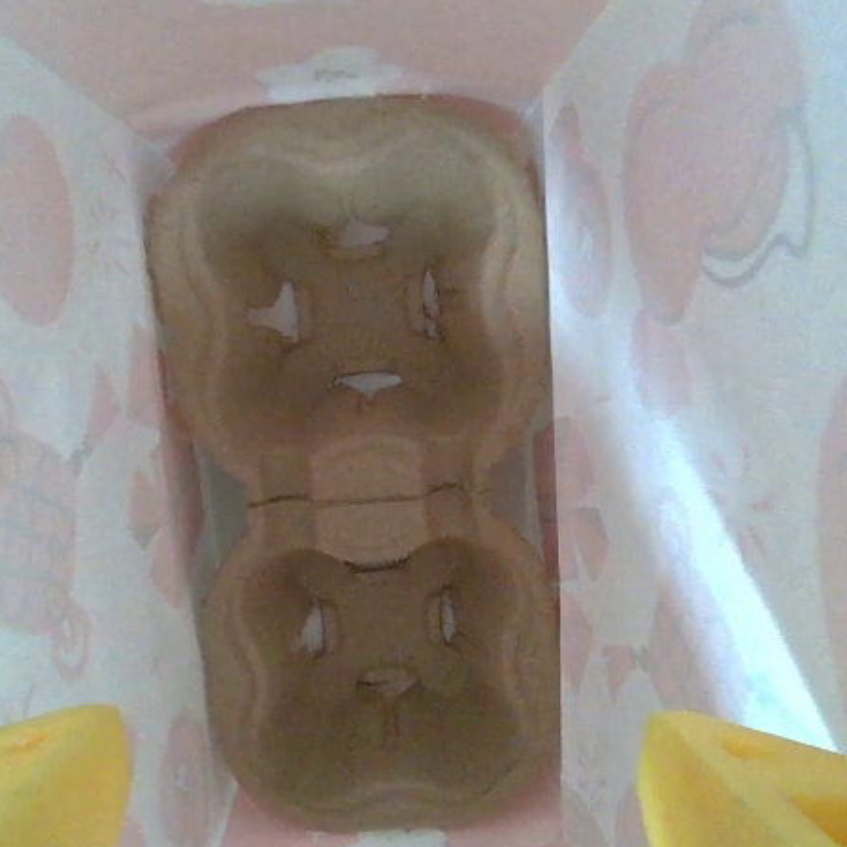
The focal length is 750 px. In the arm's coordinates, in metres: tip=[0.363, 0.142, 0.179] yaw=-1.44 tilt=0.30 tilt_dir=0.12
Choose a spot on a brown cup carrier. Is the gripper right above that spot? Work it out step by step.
Brown cup carrier: pixel (351, 474)
Spot straight below the gripper: (384, 531)
Error right in the picture ≈ -0.009 m
Error up in the picture ≈ 0.016 m
Picture right, in the arm's axes = (cos(yaw), sin(yaw)) = (cos(-1.44), sin(-1.44)) = (0.130, -0.991)
Picture up, in the arm's axes = (-sin(yaw), cos(yaw)) = (0.991, 0.130)
Move = error right × picture right + error up × picture up = -0.009 × (0.130, -0.991) + 0.016 × (0.991, 0.130) = (0.015, 0.011) m
Goal = tip + move = (0.363, 0.142) + (0.015, 0.011) = (0.378, 0.153) m
Distance to move = √(0.015² + 0.011²) = 0.019 m
Lined up (within 0.02 m)? 0.019 < 0.02, so yes
